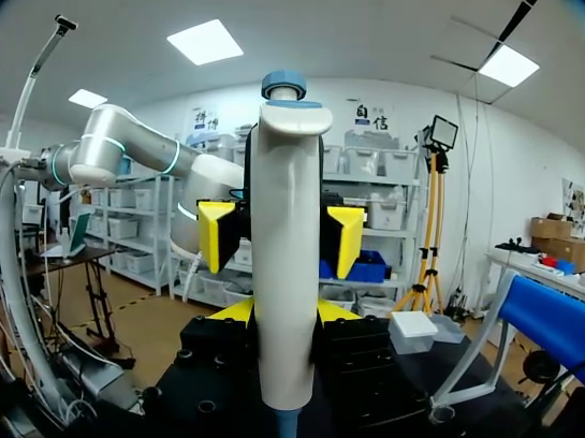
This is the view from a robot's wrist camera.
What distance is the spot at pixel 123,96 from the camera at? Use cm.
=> 232.1
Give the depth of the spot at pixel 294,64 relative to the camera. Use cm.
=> 205.0
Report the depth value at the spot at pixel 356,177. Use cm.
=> 173.3
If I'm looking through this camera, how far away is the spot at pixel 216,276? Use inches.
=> 84.6
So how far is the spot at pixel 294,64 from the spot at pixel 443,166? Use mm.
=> 1823
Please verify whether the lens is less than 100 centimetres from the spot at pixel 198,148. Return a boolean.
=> false
